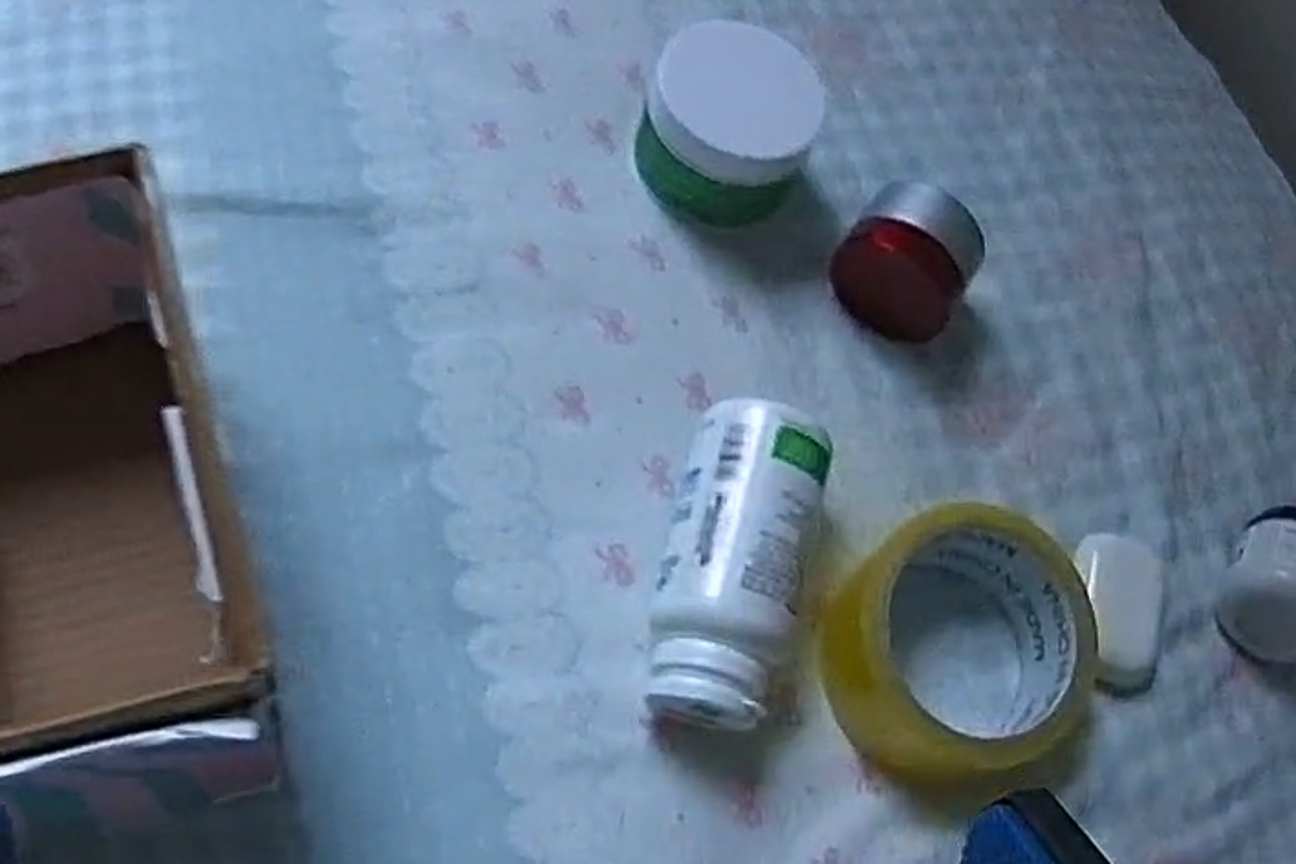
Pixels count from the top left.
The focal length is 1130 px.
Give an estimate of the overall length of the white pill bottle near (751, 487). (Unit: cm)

12.0

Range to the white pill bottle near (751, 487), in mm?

393

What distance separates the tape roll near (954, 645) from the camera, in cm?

42.9

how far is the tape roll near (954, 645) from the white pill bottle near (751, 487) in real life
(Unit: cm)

12.0

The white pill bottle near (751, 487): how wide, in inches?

2.0

